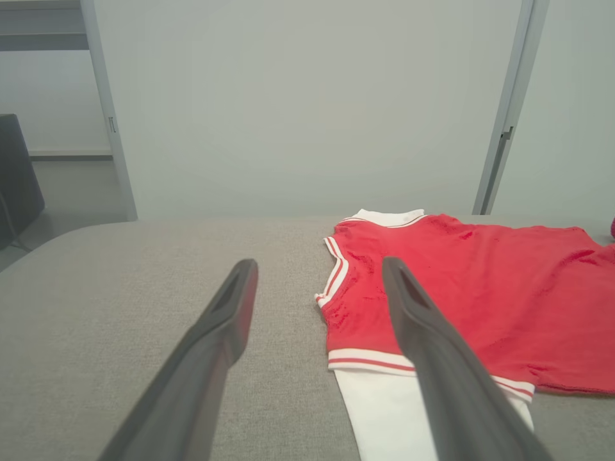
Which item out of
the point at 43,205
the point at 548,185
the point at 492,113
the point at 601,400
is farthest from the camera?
the point at 43,205

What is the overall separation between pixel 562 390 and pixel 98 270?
0.489m

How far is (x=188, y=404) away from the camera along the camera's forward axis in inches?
2.38

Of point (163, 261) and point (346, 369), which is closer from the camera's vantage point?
point (346, 369)

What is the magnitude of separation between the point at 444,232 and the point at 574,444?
303mm

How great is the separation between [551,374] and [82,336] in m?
0.406

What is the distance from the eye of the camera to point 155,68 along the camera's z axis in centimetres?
72.2

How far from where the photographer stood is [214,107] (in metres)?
0.762

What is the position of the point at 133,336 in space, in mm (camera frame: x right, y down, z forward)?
(-156, 95, 283)

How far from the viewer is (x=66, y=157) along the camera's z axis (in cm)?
258.7

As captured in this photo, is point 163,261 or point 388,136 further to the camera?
point 388,136

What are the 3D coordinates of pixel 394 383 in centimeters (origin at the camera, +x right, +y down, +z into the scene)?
(6.7, 12.0, 23.7)

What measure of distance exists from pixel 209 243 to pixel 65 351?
8.14 inches

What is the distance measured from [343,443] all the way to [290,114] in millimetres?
716

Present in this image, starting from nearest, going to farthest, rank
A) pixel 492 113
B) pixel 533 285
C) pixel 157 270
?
1. pixel 533 285
2. pixel 157 270
3. pixel 492 113

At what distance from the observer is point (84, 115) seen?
8.079ft

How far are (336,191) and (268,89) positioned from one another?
0.300 meters

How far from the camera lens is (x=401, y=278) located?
9.1cm

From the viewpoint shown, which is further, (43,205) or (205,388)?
(43,205)

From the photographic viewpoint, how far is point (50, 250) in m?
0.467

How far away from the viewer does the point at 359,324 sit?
28.2cm

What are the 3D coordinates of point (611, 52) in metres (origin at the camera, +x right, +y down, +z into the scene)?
(0.776, -0.460, 0.742)

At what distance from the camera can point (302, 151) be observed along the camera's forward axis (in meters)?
0.816
